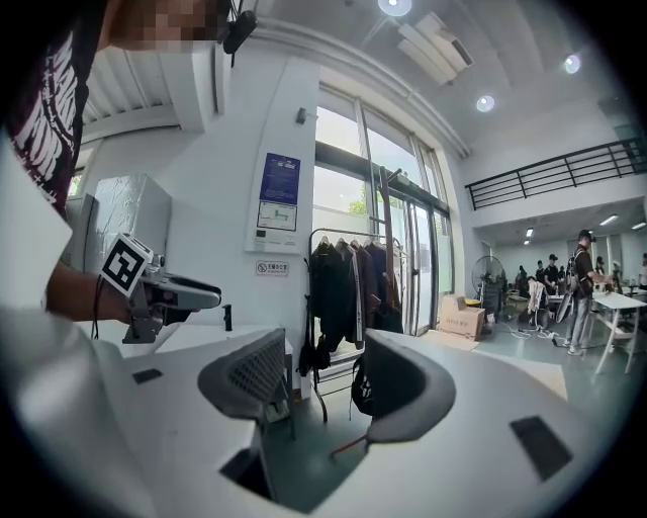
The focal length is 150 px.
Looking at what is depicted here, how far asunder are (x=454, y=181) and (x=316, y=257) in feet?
13.59

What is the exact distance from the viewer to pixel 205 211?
90.1 cm

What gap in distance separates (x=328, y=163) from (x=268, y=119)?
82.5 centimetres

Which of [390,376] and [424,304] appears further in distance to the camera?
[424,304]

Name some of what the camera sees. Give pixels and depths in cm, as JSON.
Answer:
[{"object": "bag", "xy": [361, 385], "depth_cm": 52.2}]

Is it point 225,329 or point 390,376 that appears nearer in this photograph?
point 390,376

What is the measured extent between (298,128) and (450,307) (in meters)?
3.40

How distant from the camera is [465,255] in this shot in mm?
2701

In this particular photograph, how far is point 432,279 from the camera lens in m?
2.50

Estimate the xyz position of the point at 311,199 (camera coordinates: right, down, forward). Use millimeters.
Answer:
(-108, -482, 1231)

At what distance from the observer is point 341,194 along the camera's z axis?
1.81m

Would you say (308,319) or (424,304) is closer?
(308,319)

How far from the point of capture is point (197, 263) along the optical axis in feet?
2.86

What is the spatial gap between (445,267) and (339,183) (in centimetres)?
285.9

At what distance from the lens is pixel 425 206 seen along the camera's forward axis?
8.466ft

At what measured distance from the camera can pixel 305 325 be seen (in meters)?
1.14

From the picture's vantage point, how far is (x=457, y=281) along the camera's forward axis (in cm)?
278.9

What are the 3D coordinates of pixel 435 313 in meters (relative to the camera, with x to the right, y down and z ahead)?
(2.084, 1.057, 2.413)
